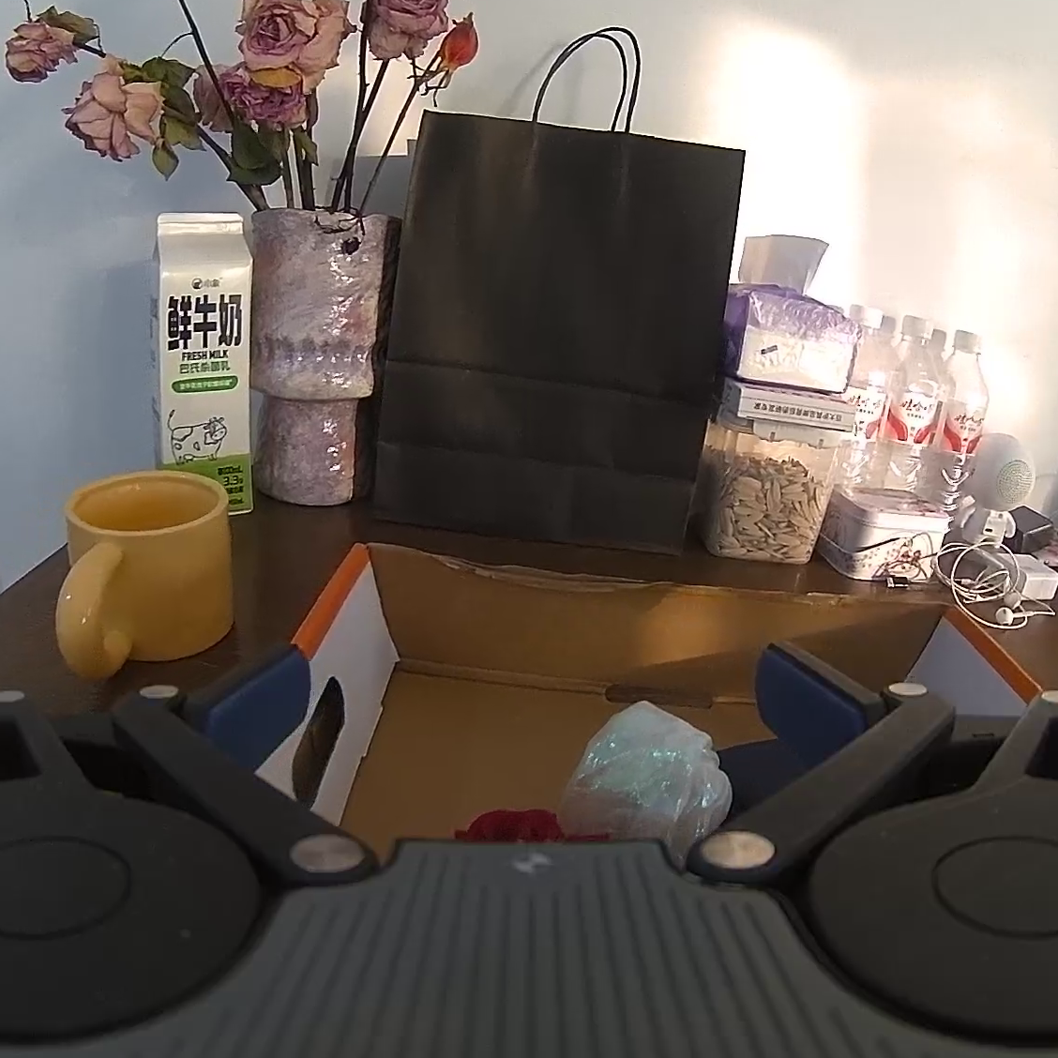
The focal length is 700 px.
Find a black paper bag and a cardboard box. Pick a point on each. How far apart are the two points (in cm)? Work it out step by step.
Black paper bag: at (562, 264), depth ≈ 50.8 cm
Cardboard box: at (431, 695), depth ≈ 33.8 cm
Offset across the image ≈ 27.8 cm
Depth offset = 50.8 − 33.8 = 17.0 cm
Total distance = √(offset across the image² + depth offset²) = √(27.8² + 17.0²) = 32.6 cm
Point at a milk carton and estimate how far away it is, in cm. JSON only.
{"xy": [202, 309], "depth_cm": 45.5}
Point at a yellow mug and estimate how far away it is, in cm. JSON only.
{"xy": [144, 589], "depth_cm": 30.5}
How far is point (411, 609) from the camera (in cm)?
34.8
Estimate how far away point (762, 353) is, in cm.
49.2
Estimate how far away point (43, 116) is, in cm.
55.0
